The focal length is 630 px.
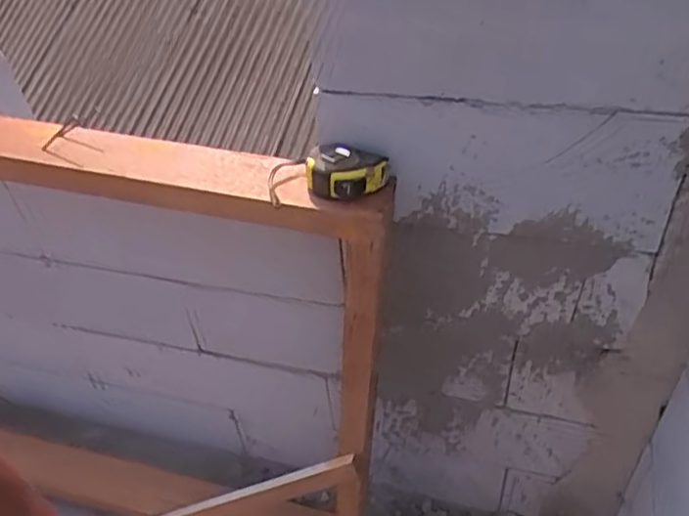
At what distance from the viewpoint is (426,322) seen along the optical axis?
1010mm

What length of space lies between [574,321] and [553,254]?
131 millimetres

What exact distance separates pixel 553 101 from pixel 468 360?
480 mm

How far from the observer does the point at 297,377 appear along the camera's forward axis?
3.969 feet

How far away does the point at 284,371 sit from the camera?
1214 mm

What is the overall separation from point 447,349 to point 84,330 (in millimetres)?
774

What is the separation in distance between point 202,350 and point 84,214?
0.35m

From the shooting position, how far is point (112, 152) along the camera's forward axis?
0.86 metres

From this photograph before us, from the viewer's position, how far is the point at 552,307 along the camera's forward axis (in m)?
0.91

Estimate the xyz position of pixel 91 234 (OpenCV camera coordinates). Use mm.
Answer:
(-446, -42, 1114)

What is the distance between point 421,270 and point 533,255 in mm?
167

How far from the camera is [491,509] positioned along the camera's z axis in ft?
4.33

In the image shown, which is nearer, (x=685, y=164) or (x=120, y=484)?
(x=685, y=164)

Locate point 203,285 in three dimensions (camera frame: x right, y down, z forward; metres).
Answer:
(-0.251, 0.050, 1.122)

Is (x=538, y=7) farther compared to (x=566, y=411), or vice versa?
(x=566, y=411)

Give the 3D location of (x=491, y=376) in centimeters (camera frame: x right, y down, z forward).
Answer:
(24.5, 19.8, 105.3)

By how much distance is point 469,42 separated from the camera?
0.67m

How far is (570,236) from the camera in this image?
2.672 feet

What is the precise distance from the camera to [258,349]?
3.911 feet

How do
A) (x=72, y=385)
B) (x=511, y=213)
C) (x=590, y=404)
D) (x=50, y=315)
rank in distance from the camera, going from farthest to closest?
1. (x=72, y=385)
2. (x=50, y=315)
3. (x=590, y=404)
4. (x=511, y=213)

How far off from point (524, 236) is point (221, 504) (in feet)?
2.68

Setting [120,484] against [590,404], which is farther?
[120,484]

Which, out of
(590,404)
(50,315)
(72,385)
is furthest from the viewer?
(72,385)
